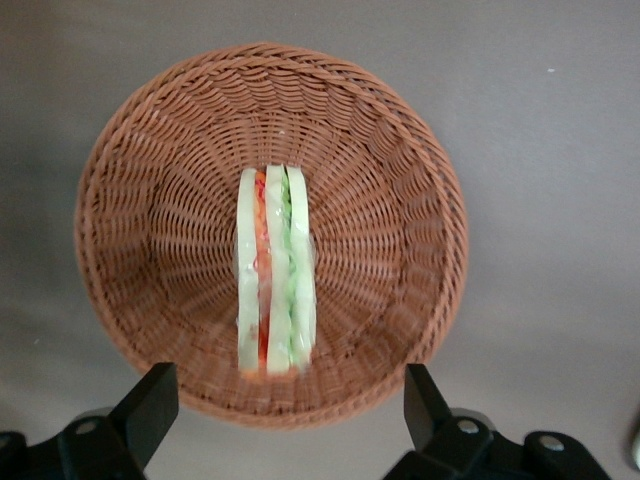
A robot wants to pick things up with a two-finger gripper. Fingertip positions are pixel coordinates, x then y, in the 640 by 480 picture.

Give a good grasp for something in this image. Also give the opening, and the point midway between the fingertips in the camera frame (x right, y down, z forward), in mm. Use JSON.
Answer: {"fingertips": [[224, 252], [332, 309]], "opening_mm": 80, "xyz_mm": [-29, 23, 253]}

